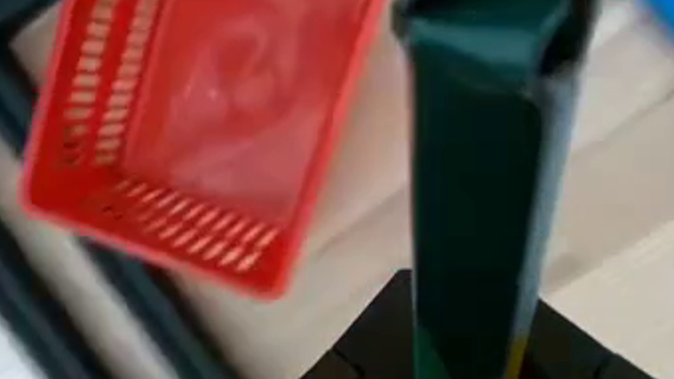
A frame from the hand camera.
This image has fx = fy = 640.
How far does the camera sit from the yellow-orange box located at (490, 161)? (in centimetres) 4.6 centimeters
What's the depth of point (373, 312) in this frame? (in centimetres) 8.6 centimeters
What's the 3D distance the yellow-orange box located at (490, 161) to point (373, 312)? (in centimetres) 4.5 centimeters
